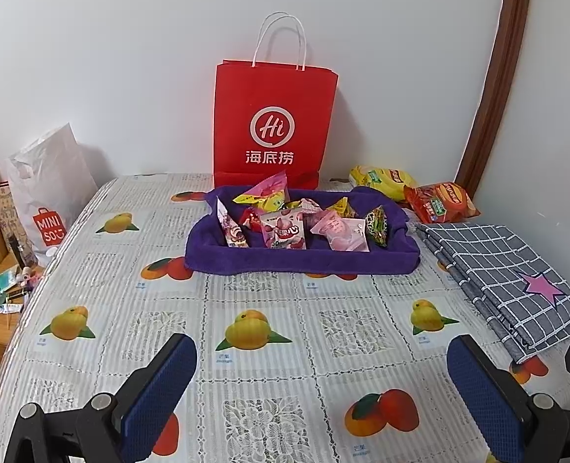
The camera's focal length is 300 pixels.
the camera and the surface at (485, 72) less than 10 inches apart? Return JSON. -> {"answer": false}
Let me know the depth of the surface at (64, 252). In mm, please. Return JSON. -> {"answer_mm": 427}
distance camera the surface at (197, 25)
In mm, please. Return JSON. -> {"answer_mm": 518}
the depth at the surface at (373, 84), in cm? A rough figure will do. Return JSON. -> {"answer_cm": 64}
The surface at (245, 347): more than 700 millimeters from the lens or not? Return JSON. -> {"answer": false}
